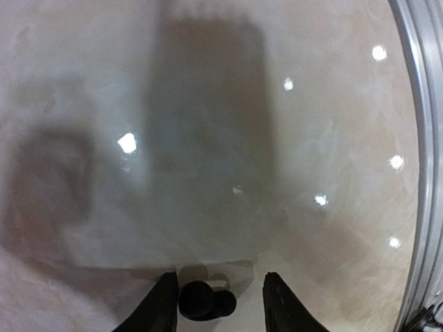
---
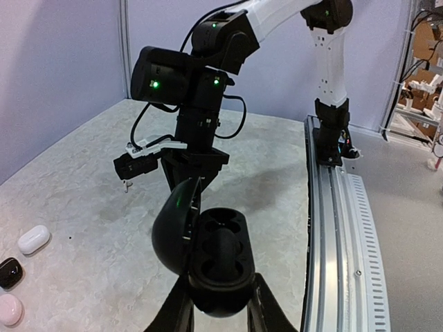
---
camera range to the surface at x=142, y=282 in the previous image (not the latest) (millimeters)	93
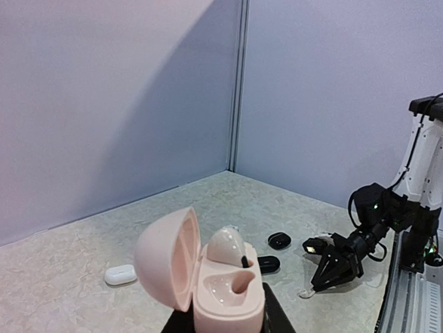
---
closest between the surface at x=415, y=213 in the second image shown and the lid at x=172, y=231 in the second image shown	lid at x=172, y=231 in the second image shown
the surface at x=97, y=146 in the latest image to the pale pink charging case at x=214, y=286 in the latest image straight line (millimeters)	664
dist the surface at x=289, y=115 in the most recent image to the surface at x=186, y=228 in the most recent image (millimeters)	914
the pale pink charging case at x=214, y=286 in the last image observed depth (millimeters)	73
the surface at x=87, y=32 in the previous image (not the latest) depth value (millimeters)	626
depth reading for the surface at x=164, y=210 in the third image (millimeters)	715
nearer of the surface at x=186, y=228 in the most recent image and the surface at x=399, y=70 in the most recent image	surface at x=186, y=228 in the most recent image
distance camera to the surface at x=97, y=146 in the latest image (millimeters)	640
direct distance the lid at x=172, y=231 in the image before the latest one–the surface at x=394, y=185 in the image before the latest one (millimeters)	606
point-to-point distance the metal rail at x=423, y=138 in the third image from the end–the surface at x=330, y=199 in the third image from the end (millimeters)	85
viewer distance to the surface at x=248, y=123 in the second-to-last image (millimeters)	713
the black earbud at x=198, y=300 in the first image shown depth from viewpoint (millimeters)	92
